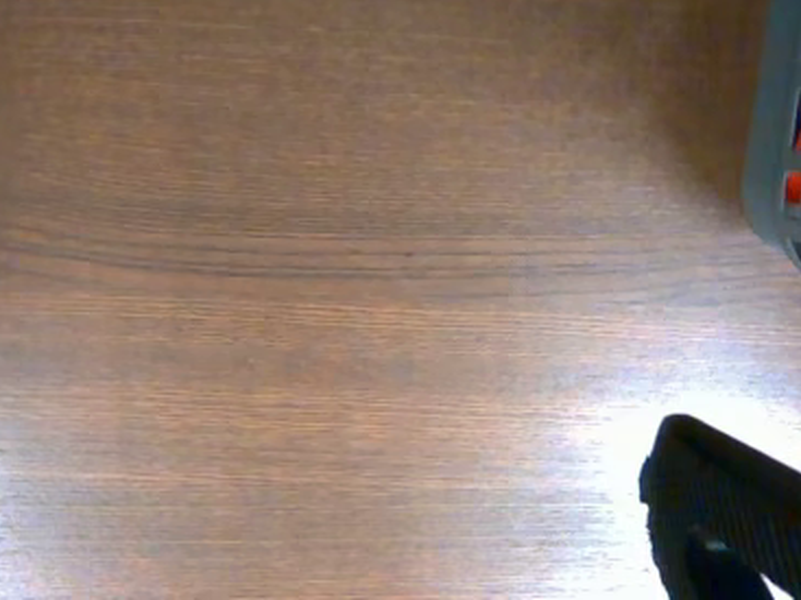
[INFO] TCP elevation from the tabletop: 9.9 inches
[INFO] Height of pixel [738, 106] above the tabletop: 0.0 inches
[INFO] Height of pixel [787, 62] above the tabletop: 0.8 inches
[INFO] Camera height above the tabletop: 13.4 inches
